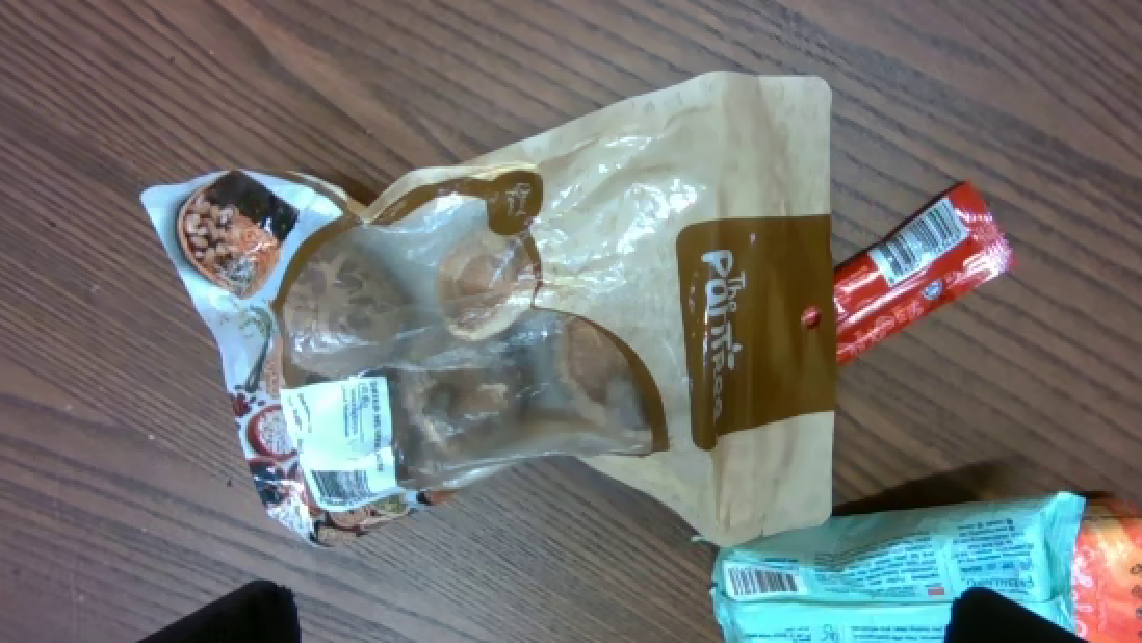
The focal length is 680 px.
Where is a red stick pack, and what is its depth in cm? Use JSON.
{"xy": [920, 261], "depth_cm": 23.1}
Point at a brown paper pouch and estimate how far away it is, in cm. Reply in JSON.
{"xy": [747, 313], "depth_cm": 21.4}
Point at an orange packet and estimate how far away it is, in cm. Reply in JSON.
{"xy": [1120, 583], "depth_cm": 23.9}
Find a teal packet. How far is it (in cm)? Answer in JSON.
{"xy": [883, 606], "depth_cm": 23.6}
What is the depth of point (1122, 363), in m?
0.25
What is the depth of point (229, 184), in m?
0.21
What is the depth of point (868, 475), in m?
0.26
